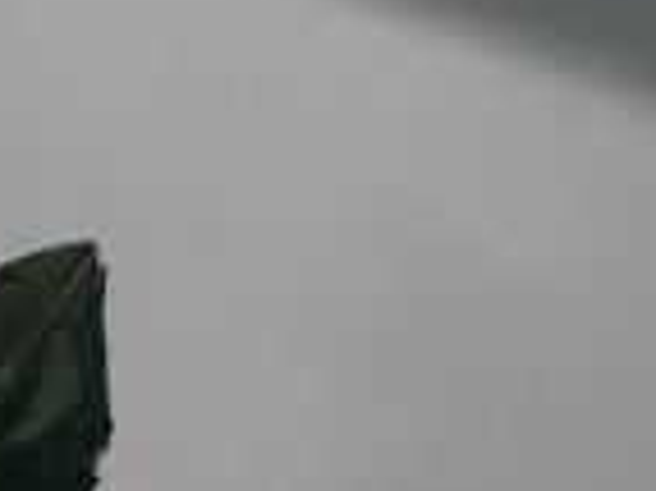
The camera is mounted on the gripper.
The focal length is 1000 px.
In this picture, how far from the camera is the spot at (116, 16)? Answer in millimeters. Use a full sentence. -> Seen from the camera, the spot at (116, 16) lies at a depth of 294 mm.
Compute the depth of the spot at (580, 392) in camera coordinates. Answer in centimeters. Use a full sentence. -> Seen from the camera, the spot at (580, 392) lies at a depth of 19.1 cm.
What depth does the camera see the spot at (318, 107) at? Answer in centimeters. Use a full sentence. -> The estimated depth of the spot at (318, 107) from the camera is 24.9 cm.
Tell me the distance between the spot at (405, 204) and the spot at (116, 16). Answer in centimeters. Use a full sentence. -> The straight-line distance between the spot at (405, 204) and the spot at (116, 16) is 12.0 cm.
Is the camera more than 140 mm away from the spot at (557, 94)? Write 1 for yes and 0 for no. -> 1
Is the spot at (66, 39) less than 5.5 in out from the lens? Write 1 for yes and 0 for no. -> 0
